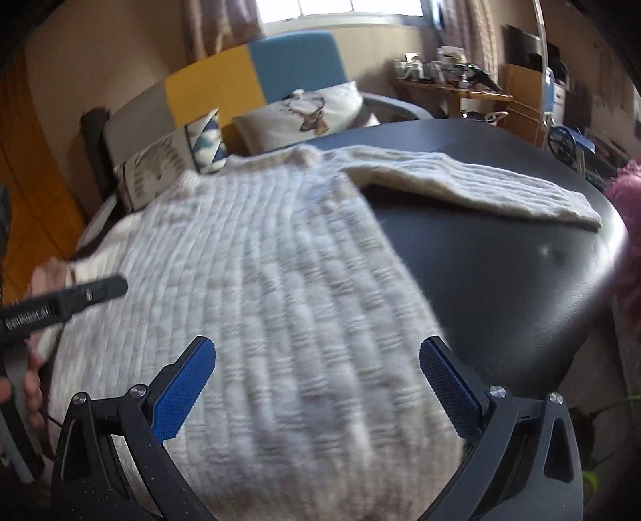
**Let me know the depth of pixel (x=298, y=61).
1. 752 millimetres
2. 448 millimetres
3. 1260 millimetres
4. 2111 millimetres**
1

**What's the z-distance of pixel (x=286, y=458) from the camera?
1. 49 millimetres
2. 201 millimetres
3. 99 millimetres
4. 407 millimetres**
3

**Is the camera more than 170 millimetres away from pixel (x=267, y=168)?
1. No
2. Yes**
2

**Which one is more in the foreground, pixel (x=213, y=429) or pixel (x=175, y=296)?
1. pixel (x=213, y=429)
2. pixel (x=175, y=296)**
1

